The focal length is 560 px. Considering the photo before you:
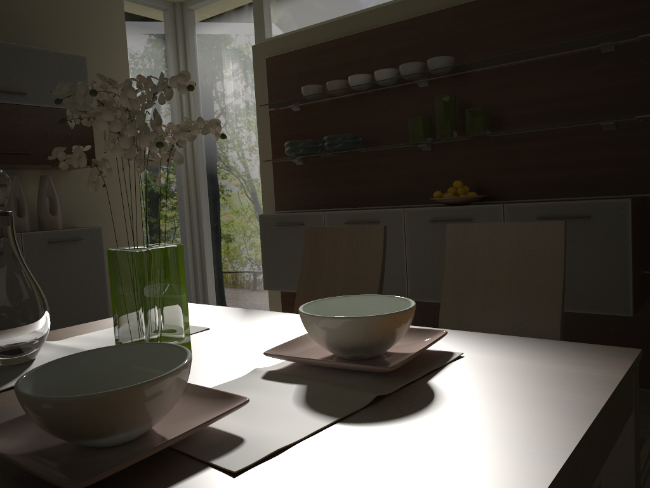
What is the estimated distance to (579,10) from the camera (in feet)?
9.97

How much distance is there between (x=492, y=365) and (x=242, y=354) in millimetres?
523

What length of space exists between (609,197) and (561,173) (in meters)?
0.29

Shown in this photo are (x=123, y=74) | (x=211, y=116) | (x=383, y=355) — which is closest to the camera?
(x=383, y=355)

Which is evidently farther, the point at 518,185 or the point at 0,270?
the point at 518,185

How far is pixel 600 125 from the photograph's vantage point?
302cm

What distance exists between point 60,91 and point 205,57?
14.0 feet

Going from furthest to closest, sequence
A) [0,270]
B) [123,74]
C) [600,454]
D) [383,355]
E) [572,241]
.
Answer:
[123,74] > [572,241] > [0,270] > [383,355] > [600,454]

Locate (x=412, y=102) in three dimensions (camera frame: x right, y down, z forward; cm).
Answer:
(57, -93, 370)

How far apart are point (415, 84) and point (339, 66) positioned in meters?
0.64

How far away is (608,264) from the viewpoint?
2.76 metres

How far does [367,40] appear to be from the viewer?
3.86m

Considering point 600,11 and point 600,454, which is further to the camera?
point 600,11

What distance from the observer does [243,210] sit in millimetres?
4986

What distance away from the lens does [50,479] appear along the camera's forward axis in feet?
2.08

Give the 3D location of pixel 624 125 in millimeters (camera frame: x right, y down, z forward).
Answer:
(1575, -623, 2962)

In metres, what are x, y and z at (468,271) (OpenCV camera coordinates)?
(0.44, 0.08, 1.72)

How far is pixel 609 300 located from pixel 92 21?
13.7ft

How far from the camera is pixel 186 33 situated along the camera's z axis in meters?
5.19

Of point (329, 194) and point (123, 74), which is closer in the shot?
point (329, 194)

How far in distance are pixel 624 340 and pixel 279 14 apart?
3.42m

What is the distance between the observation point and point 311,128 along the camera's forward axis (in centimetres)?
423

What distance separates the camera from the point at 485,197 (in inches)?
136
